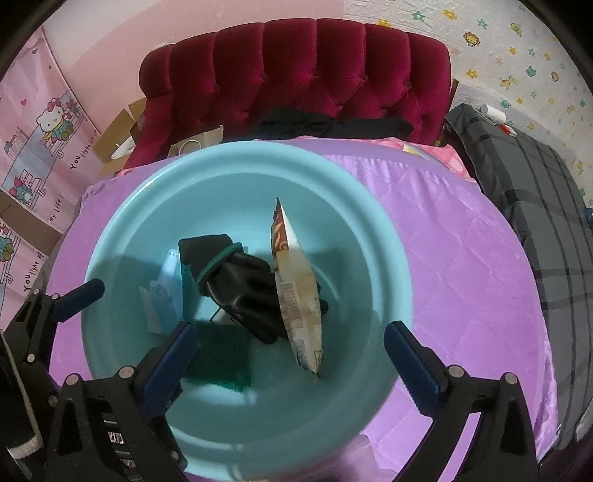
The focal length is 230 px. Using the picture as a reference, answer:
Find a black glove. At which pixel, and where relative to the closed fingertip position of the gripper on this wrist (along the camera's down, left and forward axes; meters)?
(241, 286), offset (-0.011, 0.047, 0.070)

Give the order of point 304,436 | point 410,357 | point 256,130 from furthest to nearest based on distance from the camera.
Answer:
point 256,130
point 304,436
point 410,357

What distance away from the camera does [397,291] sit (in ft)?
0.424

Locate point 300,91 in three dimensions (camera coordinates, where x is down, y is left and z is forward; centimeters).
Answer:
(-59.5, -2.9, 66.3)

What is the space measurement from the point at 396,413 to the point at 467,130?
1.115 m

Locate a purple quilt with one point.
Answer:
(463,282)

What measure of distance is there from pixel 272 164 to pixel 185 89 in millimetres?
817

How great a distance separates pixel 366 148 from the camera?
11.85 inches

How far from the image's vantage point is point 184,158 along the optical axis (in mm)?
191

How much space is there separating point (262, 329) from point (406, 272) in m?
0.135

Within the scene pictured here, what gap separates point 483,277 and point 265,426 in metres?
0.282

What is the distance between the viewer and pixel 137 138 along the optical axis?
26.61 inches

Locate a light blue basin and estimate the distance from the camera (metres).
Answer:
(122, 230), 0.180 metres

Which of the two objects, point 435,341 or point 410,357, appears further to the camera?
point 435,341

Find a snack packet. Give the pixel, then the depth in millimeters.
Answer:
[300, 308], 172 millimeters

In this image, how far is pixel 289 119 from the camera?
634mm

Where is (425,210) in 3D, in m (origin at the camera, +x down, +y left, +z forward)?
(-0.059, -0.168, 0.248)

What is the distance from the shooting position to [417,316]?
204mm

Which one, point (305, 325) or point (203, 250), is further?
point (203, 250)

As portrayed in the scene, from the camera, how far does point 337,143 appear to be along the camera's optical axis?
1.033ft

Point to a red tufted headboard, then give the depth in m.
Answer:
[297,74], 0.613 m

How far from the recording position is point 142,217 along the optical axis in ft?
0.634
